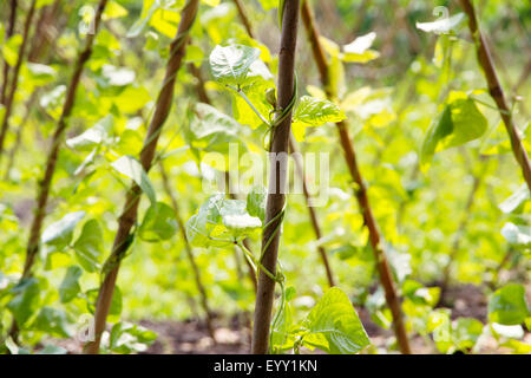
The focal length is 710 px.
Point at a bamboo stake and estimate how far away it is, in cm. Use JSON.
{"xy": [188, 253], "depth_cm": 195.2}
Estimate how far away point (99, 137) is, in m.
1.250
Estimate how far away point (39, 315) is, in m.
1.413
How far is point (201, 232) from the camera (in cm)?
104.1
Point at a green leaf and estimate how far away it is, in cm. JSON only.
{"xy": [454, 125], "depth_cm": 129.5}
